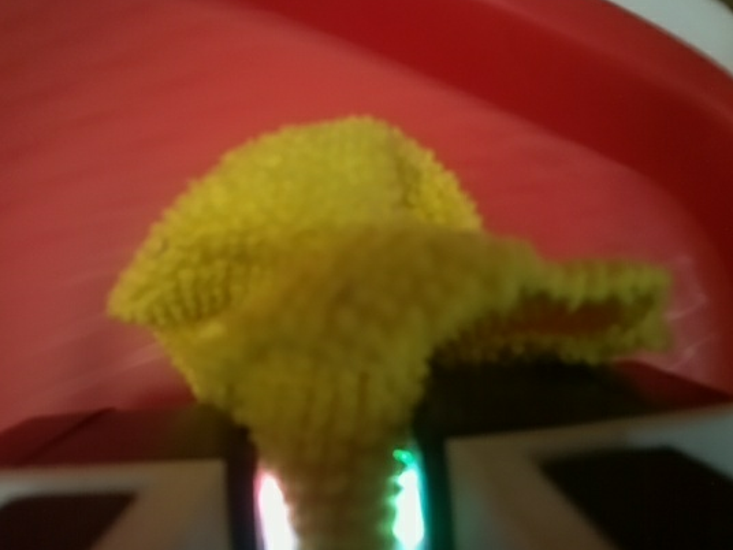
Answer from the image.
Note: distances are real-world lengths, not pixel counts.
measured distance point (4, 159) to point (112, 45):
4 cm
measured distance point (51, 106) to point (198, 14):
4 cm
measured distance point (0, 136) to the tray seen at (88, 147):
2 cm
measured distance point (77, 26) to point (144, 78):
2 cm
